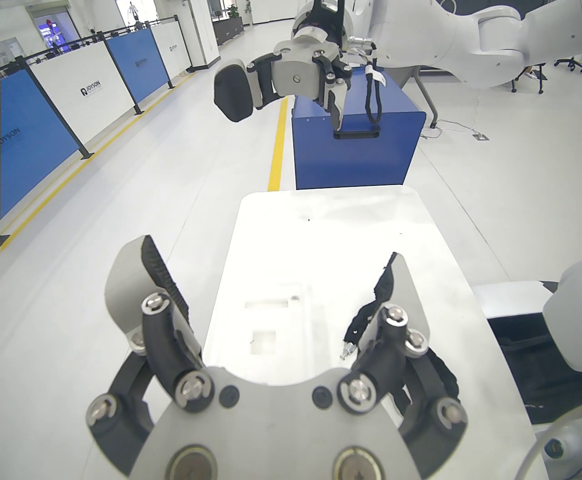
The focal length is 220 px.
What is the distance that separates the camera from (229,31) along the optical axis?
5481 mm

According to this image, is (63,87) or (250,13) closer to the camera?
(63,87)

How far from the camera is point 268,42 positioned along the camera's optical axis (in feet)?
17.559

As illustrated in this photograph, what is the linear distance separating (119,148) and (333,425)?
11.897ft

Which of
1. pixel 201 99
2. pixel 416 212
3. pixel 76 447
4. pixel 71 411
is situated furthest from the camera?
pixel 201 99

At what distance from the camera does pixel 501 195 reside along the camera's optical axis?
4.977 feet

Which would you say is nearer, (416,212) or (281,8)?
(416,212)

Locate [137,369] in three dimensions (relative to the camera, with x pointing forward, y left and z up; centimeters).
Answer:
(7.3, 4.9, -4.4)

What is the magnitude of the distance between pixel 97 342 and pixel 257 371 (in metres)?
1.174

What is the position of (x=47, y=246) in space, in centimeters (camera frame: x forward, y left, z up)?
(164.3, 187.9, -2.2)

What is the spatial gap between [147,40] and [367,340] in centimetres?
564.2

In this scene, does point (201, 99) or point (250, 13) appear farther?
point (250, 13)

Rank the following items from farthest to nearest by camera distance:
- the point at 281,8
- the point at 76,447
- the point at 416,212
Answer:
1. the point at 281,8
2. the point at 76,447
3. the point at 416,212

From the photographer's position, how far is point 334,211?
69.6 cm

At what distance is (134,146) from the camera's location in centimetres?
271.5

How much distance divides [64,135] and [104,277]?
236.9 centimetres

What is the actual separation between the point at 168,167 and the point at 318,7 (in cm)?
239.8

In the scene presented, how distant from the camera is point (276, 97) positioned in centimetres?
25.9

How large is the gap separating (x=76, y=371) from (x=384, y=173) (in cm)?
165.1

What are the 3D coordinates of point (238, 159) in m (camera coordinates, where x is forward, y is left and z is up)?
(2.174, 0.401, 0.850)

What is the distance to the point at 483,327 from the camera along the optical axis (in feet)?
1.380

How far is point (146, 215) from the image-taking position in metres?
1.759

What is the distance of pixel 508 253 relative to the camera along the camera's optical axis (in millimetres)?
1211
